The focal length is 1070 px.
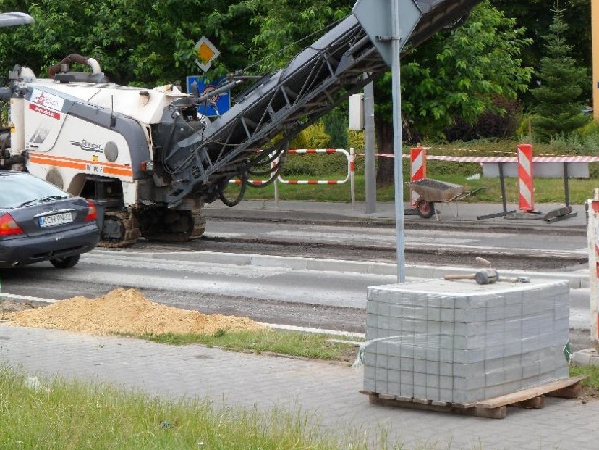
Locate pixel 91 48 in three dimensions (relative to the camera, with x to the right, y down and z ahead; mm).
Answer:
(-5826, -4945, 30006)

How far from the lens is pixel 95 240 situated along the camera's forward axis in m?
15.5

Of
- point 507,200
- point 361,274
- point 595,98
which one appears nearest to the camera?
point 361,274

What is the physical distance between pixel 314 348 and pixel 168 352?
4.32 feet

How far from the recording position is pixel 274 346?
959cm

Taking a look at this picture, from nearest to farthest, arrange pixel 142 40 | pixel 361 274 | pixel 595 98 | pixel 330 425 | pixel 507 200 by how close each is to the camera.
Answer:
pixel 330 425 < pixel 361 274 < pixel 507 200 < pixel 142 40 < pixel 595 98

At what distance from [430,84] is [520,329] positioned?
1683cm

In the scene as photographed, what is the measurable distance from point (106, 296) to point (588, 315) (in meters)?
5.28

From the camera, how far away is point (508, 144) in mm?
32039

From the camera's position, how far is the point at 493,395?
7166 millimetres

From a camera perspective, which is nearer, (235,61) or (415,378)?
(415,378)

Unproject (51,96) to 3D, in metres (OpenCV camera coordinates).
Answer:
(-4.39, -2.27, 18.99)

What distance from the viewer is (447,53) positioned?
23316 millimetres

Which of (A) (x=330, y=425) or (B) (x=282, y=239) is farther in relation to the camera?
(B) (x=282, y=239)

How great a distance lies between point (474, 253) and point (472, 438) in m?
9.54

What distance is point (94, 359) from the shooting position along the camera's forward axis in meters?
9.33

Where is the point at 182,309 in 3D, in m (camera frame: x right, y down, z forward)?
(-1.29, 0.93, 11.83)

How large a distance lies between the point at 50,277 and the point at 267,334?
606cm

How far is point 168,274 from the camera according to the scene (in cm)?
1538

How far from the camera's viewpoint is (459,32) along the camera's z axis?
23.6 metres

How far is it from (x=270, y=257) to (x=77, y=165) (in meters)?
4.64

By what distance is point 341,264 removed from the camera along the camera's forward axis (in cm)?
1509

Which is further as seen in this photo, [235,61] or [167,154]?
[235,61]
